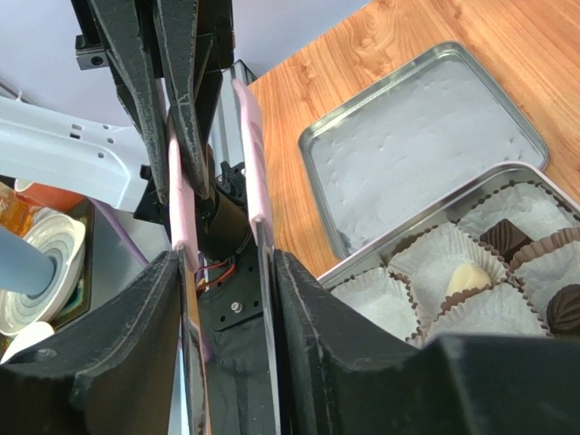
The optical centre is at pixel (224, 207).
Hey, could you tell me where the tin lid sits relative to the gripper camera? Give me x, y, z in m, with the axes defined as x right, y down, z forward. -> (0.192, -0.076, 0.446)
